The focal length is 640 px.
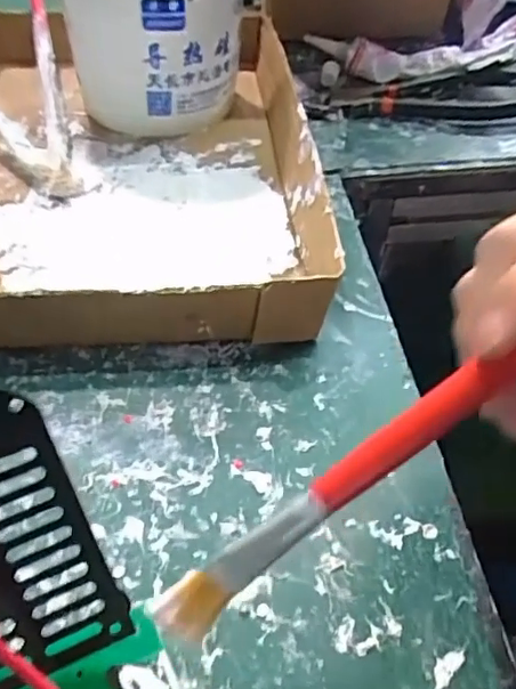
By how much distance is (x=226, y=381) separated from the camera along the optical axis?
296 millimetres

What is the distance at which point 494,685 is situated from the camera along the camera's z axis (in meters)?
0.20

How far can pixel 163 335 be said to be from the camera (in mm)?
304

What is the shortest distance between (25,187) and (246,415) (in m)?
0.21

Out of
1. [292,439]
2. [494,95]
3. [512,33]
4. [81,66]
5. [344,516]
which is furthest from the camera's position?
[512,33]

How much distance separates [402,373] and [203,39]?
0.786ft

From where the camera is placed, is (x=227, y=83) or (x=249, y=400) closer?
(x=249, y=400)

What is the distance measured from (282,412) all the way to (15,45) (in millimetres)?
375

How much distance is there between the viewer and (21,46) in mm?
495

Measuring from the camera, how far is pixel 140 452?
0.867ft

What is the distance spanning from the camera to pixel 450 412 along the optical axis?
0.547 ft

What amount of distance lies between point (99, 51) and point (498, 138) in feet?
0.84

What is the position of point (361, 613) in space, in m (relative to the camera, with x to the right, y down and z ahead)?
(0.037, 0.097, 0.220)

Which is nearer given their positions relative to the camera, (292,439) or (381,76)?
(292,439)

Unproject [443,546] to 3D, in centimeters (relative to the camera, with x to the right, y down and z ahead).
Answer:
(7.2, 7.9, 24.1)

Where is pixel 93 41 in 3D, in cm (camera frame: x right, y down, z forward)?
(-9.7, -17.1, 39.7)

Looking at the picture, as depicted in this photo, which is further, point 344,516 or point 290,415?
point 290,415

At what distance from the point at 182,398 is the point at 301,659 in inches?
4.96

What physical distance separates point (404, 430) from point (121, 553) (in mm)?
123

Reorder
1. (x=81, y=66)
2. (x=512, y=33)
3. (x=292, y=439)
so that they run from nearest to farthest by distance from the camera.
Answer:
(x=292, y=439), (x=81, y=66), (x=512, y=33)

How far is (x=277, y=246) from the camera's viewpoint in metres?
0.37

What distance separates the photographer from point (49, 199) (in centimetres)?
38.2

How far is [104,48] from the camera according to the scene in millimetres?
398
